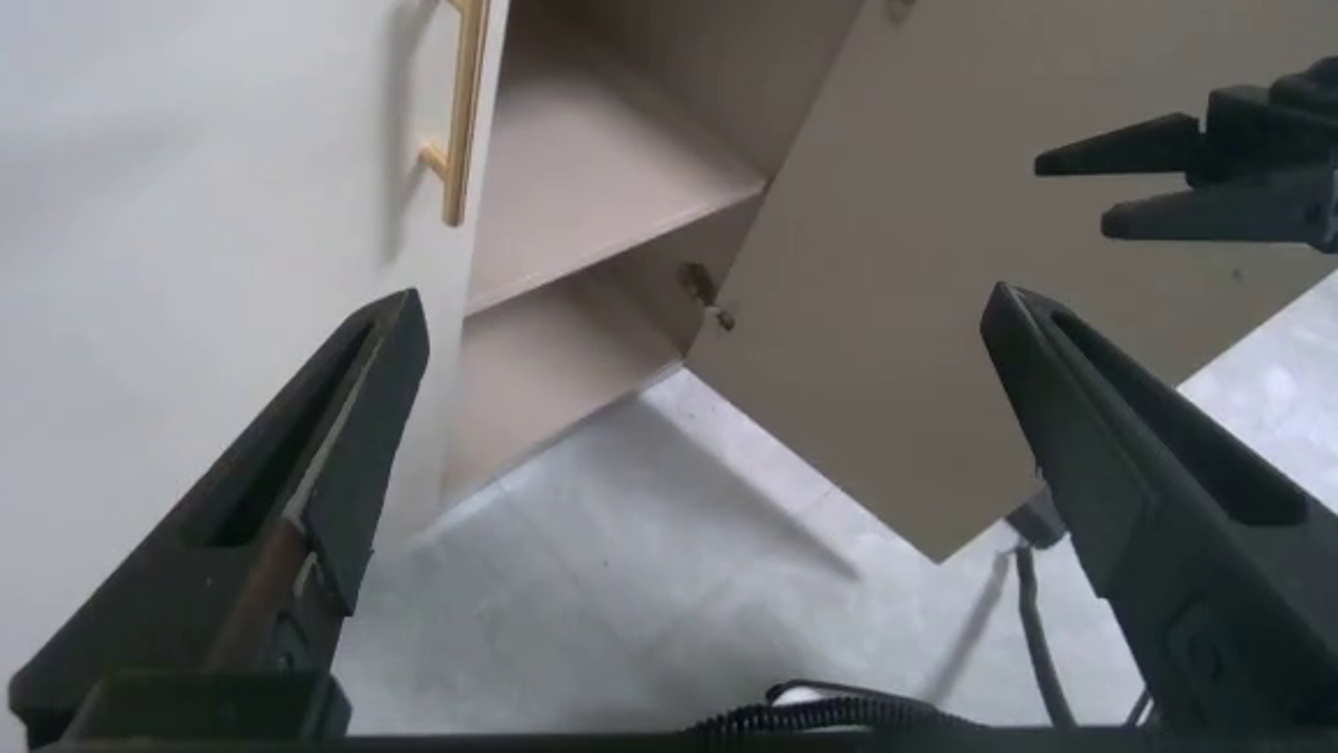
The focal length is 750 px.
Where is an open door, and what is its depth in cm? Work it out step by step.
Pixel: (1004, 197)
Edge pixels: (810, 112), (1247, 333)
Size in pixels = sqrt((1247 - 810)^2 + (333 - 112)^2) = 490 px
Real size: about 39.6 cm
Distance = focal length * real size / size in pixels = 750 * 39.6 / 490 = 60.6 cm
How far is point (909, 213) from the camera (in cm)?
68.2
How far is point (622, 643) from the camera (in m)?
0.863
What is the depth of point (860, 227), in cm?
72.3
